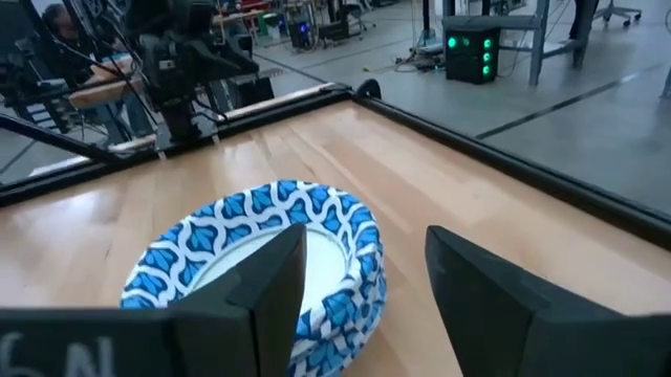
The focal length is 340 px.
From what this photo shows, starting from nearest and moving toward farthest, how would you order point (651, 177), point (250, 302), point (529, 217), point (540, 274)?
point (250, 302) < point (540, 274) < point (529, 217) < point (651, 177)

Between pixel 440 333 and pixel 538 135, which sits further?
pixel 538 135

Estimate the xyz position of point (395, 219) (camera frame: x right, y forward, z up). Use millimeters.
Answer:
(70, 385, -34)

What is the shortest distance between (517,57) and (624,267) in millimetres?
4296

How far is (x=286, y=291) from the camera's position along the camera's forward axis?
0.084m

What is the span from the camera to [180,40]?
0.469m

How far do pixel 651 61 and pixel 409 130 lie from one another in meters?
4.065

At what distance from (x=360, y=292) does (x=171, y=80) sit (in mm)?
417

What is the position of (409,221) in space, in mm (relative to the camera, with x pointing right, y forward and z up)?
(84, 378, -36)

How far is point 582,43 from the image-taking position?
3501mm

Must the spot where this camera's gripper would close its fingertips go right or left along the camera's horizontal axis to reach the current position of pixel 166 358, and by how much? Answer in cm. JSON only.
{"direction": "left", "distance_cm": 2.9}

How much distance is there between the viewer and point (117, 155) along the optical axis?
68.1 cm

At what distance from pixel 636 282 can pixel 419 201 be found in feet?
0.673

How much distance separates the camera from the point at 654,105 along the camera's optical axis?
2.430 m

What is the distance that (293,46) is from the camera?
5.453 meters

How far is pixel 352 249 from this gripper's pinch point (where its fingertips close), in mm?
162

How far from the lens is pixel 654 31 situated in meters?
3.979

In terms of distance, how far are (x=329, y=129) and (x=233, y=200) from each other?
37.6 centimetres

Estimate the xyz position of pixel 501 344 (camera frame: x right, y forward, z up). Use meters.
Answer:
(0.033, 0.067, -0.031)

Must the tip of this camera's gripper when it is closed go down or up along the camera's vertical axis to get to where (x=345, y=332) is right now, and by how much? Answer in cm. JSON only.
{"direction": "down", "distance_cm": 7.1}

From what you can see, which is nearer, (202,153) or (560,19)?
(202,153)

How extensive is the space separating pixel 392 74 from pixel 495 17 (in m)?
1.308

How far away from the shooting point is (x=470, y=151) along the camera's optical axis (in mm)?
471

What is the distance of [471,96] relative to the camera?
10.501 ft

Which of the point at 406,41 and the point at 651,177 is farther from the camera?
the point at 406,41

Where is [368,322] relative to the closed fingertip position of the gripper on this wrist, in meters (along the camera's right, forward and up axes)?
(0.013, 0.120, -0.071)

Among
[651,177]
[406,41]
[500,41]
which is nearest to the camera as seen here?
[651,177]
